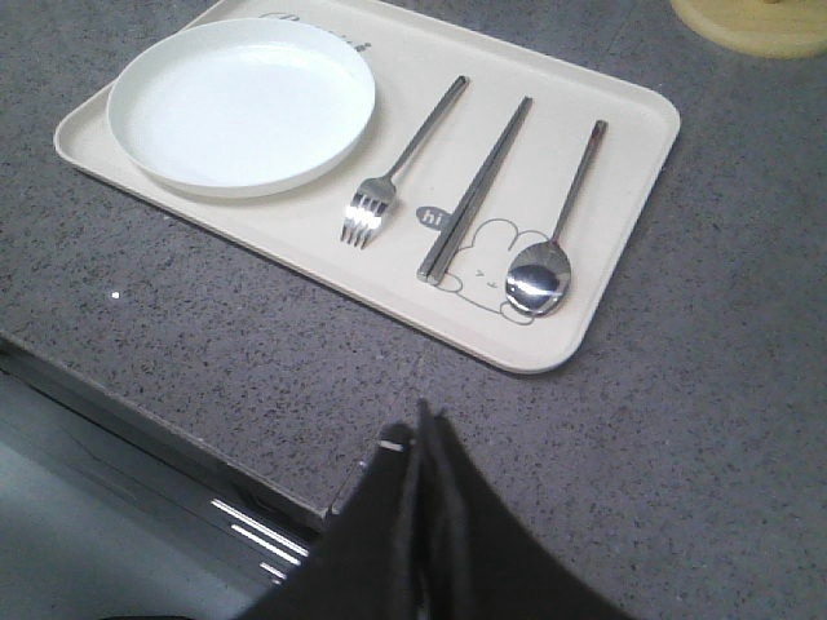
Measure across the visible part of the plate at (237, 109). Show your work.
True size ≈ 18.2 cm
Edges: (107, 107), (372, 107)
Size in pixels = 372 − 107 = 265 px
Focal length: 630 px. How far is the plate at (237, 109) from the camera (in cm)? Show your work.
Depth = focal length × true size ÷ size in pixels = 630 × 18.2 ÷ 265 = 43.3 cm
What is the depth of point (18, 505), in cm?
113.7
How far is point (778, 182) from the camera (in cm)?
43.9
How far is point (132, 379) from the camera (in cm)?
34.6
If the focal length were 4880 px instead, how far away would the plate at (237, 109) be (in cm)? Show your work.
Depth = focal length × true size ÷ size in pixels = 4880 × 18.2 ÷ 265 = 335.2 cm
